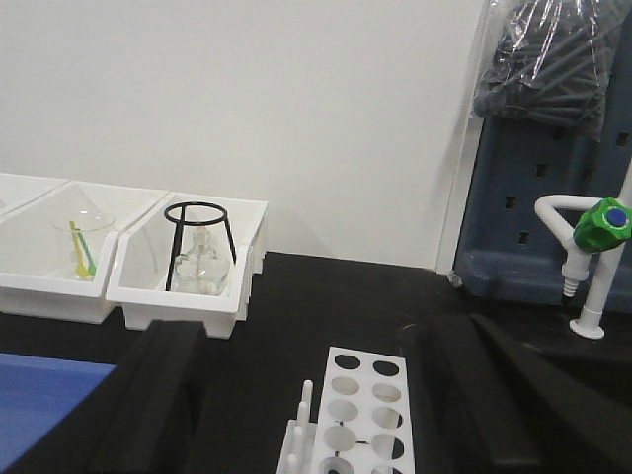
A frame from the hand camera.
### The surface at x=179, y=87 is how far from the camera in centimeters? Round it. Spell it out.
seventy-seven centimetres

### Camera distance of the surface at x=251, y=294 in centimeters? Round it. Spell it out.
seventy-one centimetres

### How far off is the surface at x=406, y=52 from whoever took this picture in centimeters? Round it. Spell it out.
seventy-three centimetres

